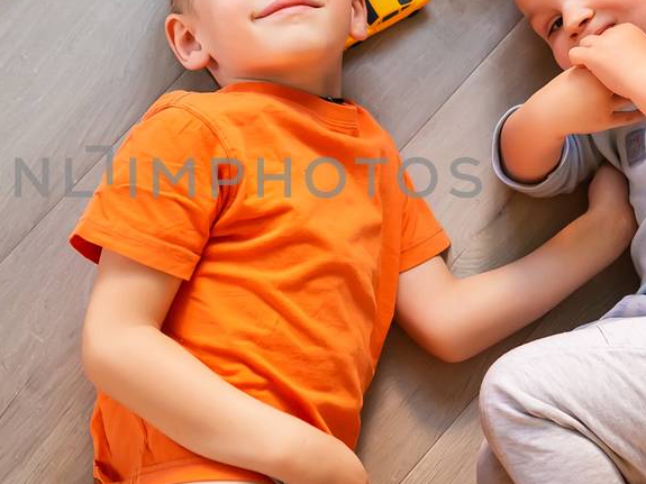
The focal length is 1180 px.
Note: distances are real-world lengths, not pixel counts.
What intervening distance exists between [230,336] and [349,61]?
0.40 metres

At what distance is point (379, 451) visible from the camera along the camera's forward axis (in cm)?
138

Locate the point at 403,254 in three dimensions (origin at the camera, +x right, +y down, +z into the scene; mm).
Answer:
(89, 13, 1340)

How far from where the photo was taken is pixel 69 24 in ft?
4.53

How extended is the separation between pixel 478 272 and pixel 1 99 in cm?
60

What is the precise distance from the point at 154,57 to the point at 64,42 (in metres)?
0.11

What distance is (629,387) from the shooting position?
4.01 feet

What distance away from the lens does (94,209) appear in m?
1.18

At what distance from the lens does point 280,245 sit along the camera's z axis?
1221 millimetres

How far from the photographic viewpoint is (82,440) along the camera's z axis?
133 cm

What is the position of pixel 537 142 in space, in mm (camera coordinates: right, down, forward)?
(232, -110, 1306)

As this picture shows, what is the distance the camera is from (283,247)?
1222 mm

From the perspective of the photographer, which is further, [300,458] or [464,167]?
[464,167]

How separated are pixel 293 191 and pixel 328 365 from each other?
184 millimetres

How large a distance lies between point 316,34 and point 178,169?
0.20 m

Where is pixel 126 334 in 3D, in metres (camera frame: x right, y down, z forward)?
(-0.19, 0.09, 1.16)

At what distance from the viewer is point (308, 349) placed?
1219 mm

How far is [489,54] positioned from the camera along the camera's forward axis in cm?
143

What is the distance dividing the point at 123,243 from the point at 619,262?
603mm

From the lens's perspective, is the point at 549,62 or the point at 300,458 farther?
the point at 549,62
